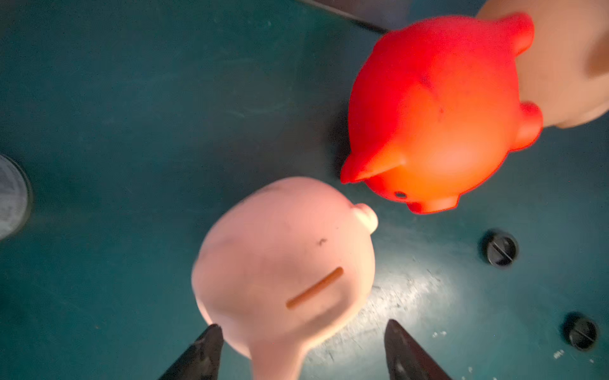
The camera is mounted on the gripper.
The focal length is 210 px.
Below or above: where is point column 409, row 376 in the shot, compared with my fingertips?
below

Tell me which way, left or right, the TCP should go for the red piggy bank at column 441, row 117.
right

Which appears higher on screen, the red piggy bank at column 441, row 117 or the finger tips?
the red piggy bank at column 441, row 117

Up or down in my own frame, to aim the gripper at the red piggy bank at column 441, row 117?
up

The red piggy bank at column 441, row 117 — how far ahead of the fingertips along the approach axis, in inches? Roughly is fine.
2

